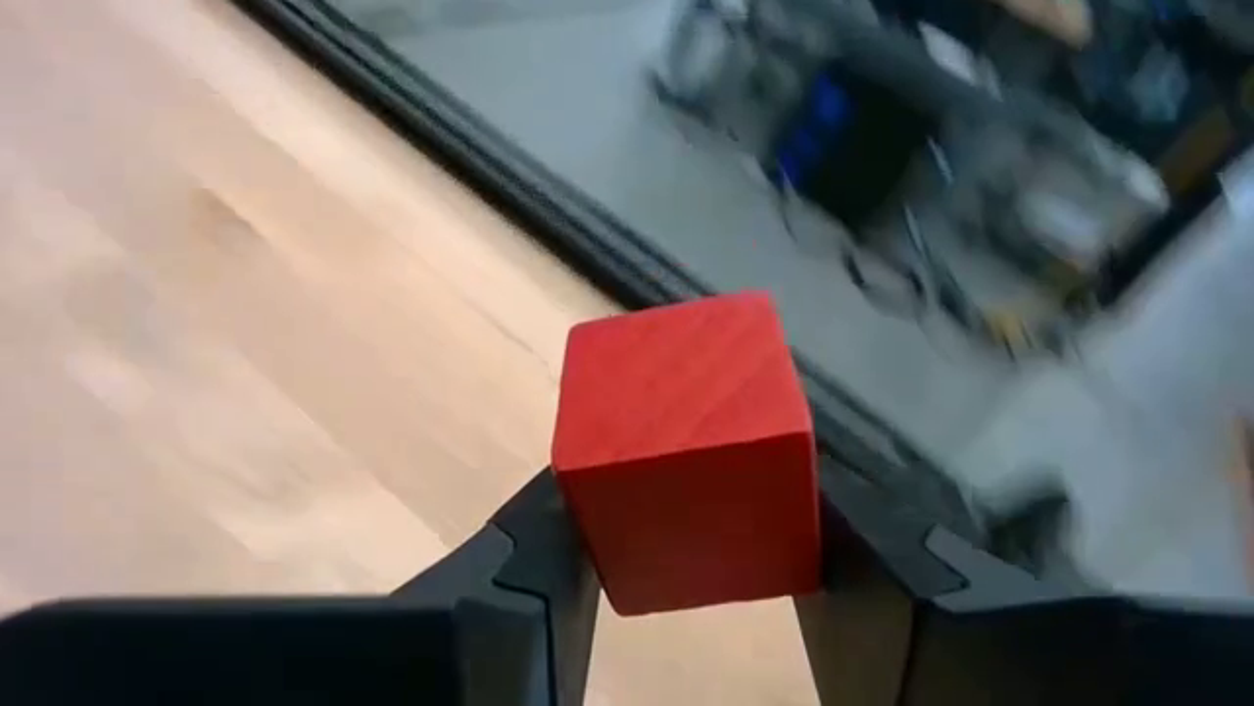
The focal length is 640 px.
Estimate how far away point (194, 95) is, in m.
0.34
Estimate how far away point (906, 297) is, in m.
2.15
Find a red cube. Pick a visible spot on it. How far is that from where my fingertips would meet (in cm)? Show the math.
Where the fingertips would meet: pixel (693, 463), depth ~ 10.9 cm
Red cube: pixel (686, 428), depth ~ 7.5 cm
Ahead = object depth - fingertip depth = 7.5 - 10.9 = -3.4 cm
Right of the fingertips ~ -0.4 cm
Down from the fingertips ~ -1.0 cm
Total distance = sqrt(ahead**2 + right**2 + down**2) = sqrt((-3.4)**2 + (-0.4)**2 + (-1.0)**2) = 3.6 cm
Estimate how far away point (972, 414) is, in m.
1.86
